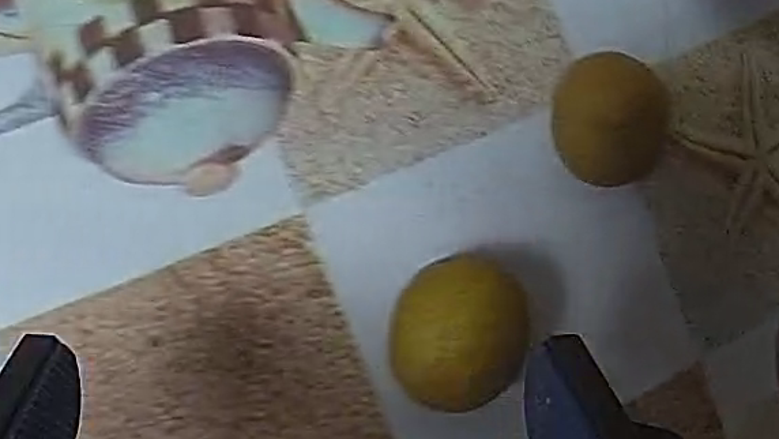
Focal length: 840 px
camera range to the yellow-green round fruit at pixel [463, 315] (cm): 13.8
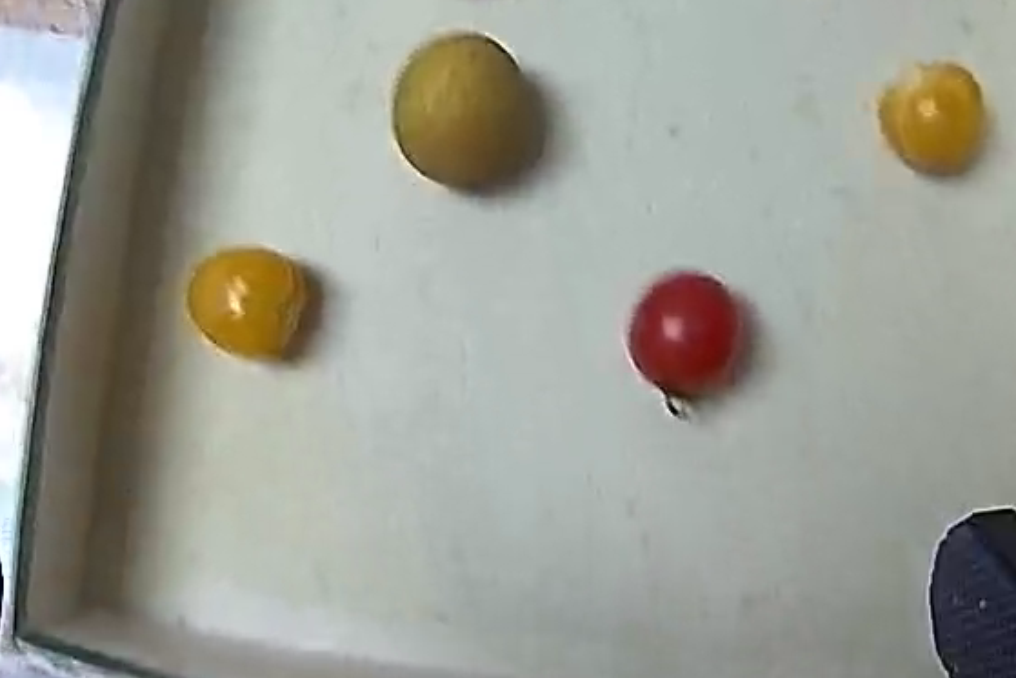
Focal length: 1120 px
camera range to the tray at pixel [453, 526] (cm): 21.3
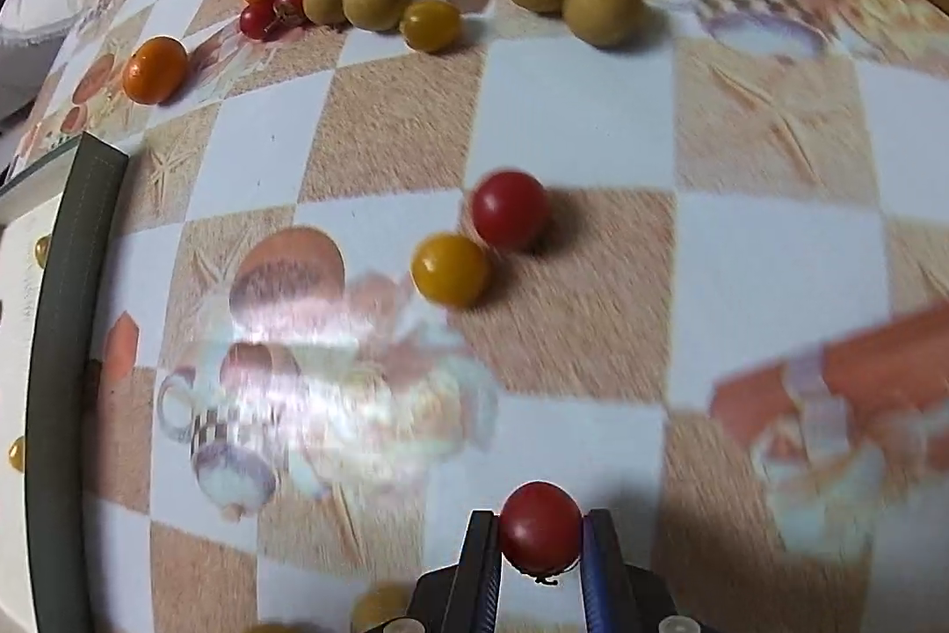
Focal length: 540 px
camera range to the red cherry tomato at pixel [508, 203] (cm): 13.9
